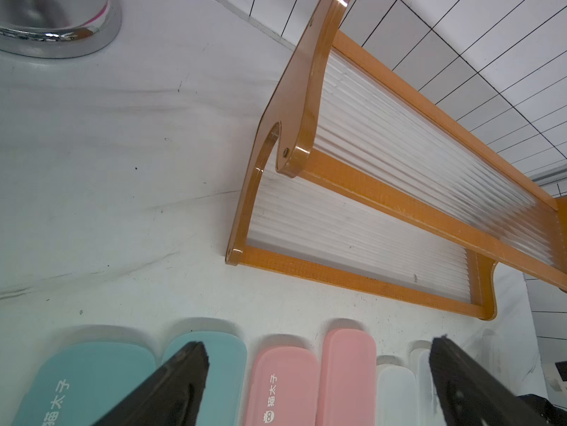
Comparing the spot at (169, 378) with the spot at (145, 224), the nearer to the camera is the spot at (169, 378).
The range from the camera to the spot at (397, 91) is 23.1cm.
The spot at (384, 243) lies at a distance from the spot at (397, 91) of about 21.6cm.
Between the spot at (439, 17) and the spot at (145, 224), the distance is 49.7cm.
